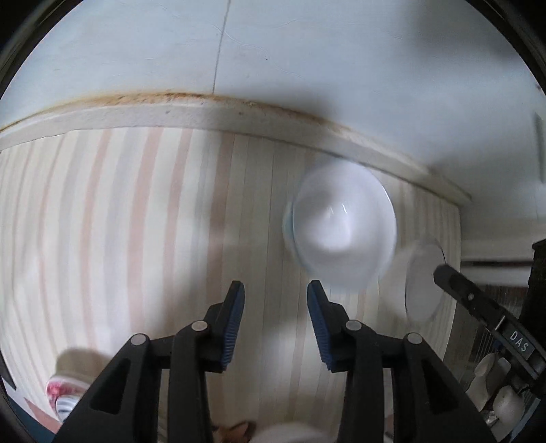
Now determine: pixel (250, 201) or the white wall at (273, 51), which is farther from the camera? Pixel (250, 201) is more distant.
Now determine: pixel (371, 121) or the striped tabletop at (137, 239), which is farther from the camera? Pixel (371, 121) is more distant.
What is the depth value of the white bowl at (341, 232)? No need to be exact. Its depth is about 0.20 meters.
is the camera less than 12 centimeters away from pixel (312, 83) No
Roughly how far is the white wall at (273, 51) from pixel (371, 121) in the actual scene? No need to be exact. About 0.14 meters.
